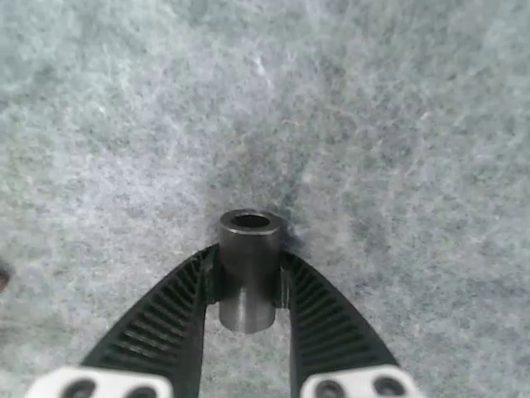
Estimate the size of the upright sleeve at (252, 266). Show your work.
Real span ≈ 3.8 cm
Endpoints: (252, 209), (252, 333)
Span in pixels = 333 − 209 = 124 px
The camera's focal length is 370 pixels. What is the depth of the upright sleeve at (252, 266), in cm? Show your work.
Distance from the camera = focal length × real span / span in pixels = 370 × 3.8 / 124 = 11.3 cm
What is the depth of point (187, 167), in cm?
11.8
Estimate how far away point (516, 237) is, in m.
0.121
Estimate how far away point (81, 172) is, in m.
0.120
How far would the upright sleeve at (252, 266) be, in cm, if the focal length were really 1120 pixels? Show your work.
Distance from the camera = focal length × real span / span in pixels = 1120 × 3.8 / 124 = 34.3 cm
